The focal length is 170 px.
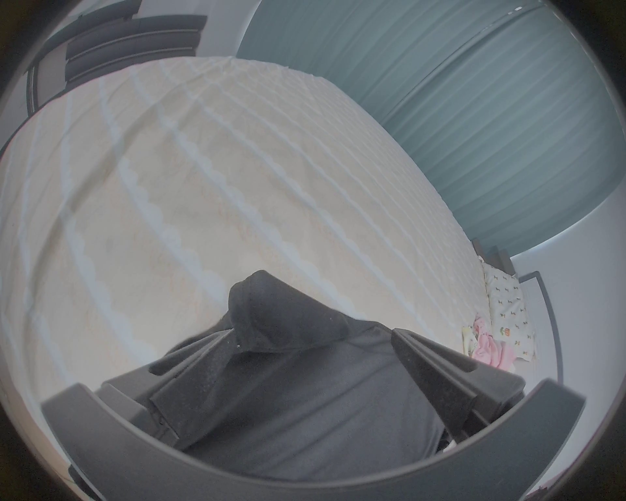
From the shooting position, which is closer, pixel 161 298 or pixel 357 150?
pixel 161 298

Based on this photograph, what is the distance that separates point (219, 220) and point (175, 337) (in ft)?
0.353

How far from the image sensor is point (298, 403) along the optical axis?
11.3 centimetres

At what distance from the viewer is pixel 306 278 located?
0.172 m

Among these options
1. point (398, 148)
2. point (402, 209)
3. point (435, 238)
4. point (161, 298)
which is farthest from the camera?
point (398, 148)

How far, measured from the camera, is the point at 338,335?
0.508 feet

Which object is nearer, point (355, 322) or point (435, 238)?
point (355, 322)

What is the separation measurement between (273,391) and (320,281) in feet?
0.367

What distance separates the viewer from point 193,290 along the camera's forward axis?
11.5 centimetres

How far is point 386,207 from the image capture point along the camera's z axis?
1.095 ft

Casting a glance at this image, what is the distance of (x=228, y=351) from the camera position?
3.17 inches

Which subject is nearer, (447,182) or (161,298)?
(161,298)

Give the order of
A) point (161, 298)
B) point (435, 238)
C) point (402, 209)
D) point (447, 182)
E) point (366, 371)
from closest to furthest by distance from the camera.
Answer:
point (161, 298)
point (366, 371)
point (402, 209)
point (435, 238)
point (447, 182)

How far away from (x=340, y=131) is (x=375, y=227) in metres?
0.311

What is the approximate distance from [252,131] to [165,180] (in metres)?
0.156

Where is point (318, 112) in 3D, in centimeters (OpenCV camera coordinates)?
(1.7, -38.5, 39.1)

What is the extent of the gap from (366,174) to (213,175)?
314 mm

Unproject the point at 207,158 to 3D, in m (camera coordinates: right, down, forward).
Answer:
(-0.122, -0.108, 0.164)

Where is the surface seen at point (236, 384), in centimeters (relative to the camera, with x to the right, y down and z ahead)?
(-5.5, 9.7, 9.7)

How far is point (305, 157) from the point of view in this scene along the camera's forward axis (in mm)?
258

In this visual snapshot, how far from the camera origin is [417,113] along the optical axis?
859mm

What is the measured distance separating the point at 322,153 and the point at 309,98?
0.317 metres

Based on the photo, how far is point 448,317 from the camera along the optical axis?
12.36 inches
